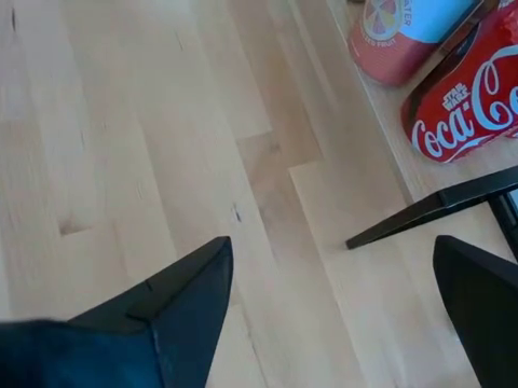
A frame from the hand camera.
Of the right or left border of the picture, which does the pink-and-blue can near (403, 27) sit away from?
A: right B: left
B
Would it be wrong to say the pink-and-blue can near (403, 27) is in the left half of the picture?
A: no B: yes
B
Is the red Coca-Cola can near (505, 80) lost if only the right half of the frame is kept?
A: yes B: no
B
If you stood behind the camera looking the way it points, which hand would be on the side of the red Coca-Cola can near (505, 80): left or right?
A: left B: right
B
